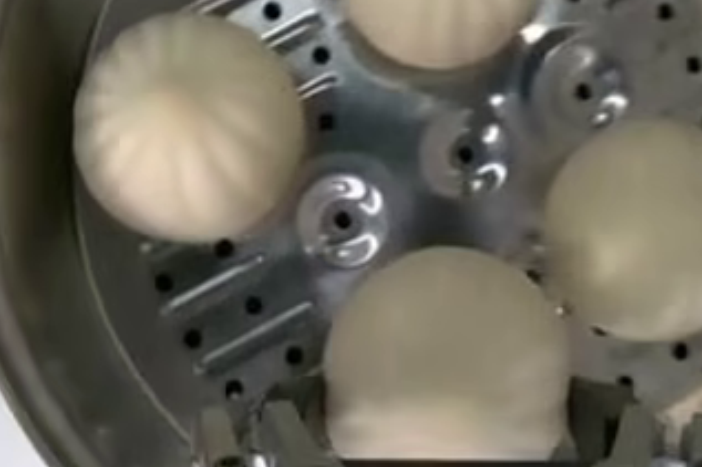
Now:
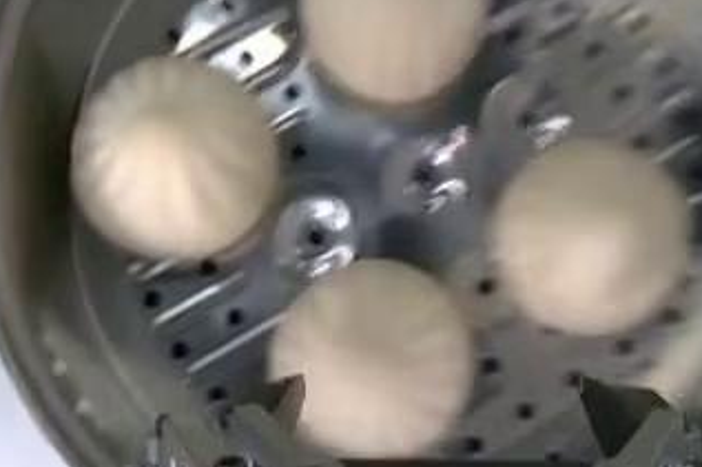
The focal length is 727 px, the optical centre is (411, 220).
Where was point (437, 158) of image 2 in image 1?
[482, 133]
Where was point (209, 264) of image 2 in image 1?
[225, 246]
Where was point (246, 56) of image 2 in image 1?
[271, 10]
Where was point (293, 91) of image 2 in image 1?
[323, 53]
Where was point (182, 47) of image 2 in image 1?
out of view
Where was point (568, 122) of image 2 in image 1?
[629, 96]
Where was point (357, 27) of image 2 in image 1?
out of view
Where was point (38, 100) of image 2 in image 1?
[35, 61]
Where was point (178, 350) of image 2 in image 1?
[191, 339]
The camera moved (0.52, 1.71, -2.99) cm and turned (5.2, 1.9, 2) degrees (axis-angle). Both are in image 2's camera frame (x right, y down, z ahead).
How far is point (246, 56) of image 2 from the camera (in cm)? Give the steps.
In image 1: (271, 10)
Lens distortion: small
With the camera's turn undone = (271, 10) rotated by (-5.2, -1.9, -2) degrees = (243, 84)
Shift in y = 84 - 56 = 28 px
Pixels from centre = 84 - 220 = -136 px
Depth = (focal length * move down - pixels from centre * move ahead) / shift = (727 * 1.71 - (-136) * (-2.99)) / 28 = (1243.17 - 406.64) / 28 = 836.53 / 28 = 29.9 cm
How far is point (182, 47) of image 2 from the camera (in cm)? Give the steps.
In image 1: out of view, so can't triangulate
Depth by eye: about 30.2 cm
